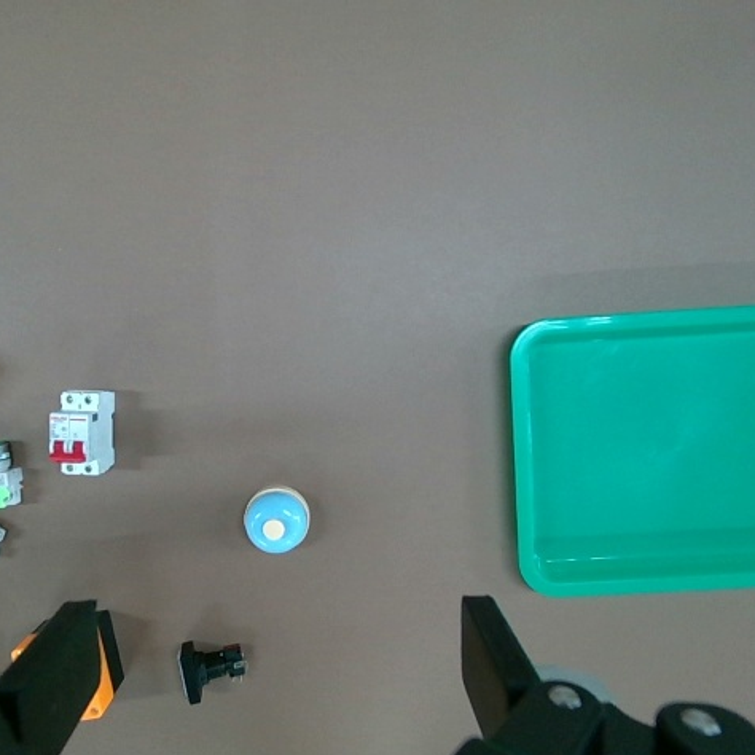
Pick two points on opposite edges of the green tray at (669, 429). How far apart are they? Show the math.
Real span ≈ 26.3 cm
Edges: (666, 313), (679, 588)
Apparent span = √((679 - 666)² + (588 - 313)²) = 275 px
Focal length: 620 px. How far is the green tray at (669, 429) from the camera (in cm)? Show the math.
Depth = focal length · real span / apparent span = 620 · 26.3 / 275 = 59.3 cm
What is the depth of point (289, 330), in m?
0.60
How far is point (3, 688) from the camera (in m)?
0.11
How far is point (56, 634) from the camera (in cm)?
12.9
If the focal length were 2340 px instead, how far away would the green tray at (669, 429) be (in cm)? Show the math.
Depth = focal length · real span / apparent span = 2340 · 26.3 / 275 = 223.8 cm
